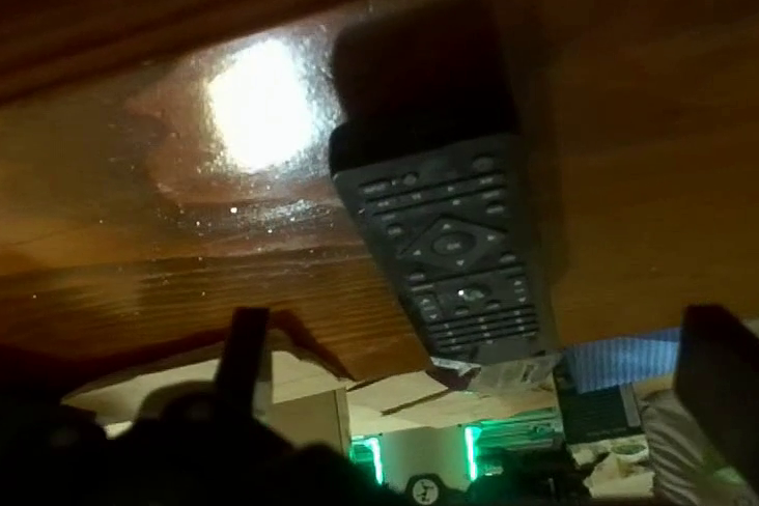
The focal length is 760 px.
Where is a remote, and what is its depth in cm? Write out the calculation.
Pixel: (436, 197)
Endpoints: (371, 252), (533, 222)
Apparent size = sqrt((533 - 371)**2 + (252 - 222)**2) = 165 px
Real size ~ 5.2 cm
Distance = focal length * real size / apparent size = 760 * 5.2 / 165 = 24.0 cm
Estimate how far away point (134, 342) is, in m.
0.35
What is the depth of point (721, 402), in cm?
14.3
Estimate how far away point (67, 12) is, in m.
0.21
